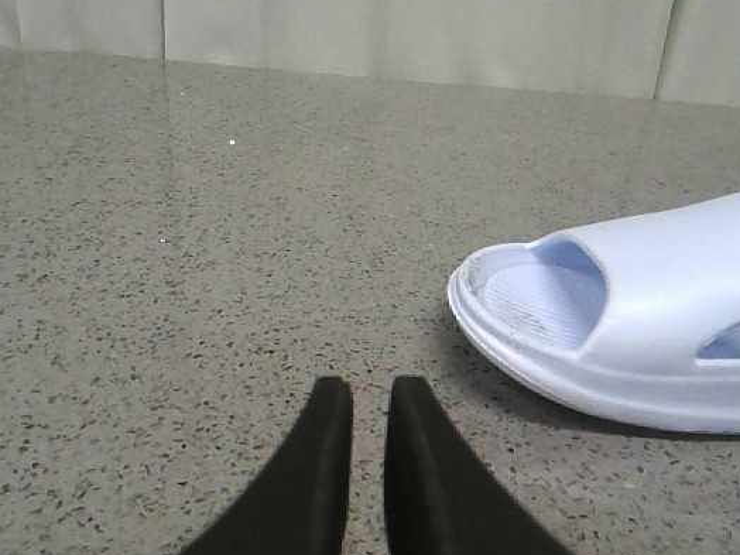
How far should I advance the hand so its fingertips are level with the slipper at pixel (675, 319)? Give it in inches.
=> Estimated 4.0 inches.
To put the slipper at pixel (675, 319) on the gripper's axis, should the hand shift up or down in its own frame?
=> Go down.
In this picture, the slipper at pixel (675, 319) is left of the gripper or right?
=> For the slipper at pixel (675, 319), it's right.
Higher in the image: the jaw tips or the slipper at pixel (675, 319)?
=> The slipper at pixel (675, 319) is higher in the image.
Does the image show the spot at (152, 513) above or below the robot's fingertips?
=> The spot at (152, 513) appears below the robot's fingertips in the image.
